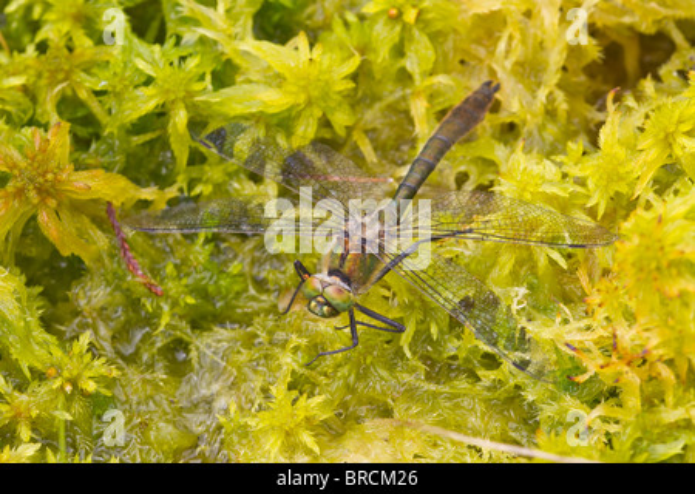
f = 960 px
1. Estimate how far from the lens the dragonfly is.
13.5 centimeters
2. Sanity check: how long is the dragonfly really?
6.6 centimeters
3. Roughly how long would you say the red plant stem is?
1.5 centimeters
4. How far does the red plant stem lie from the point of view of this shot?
13.6 centimeters
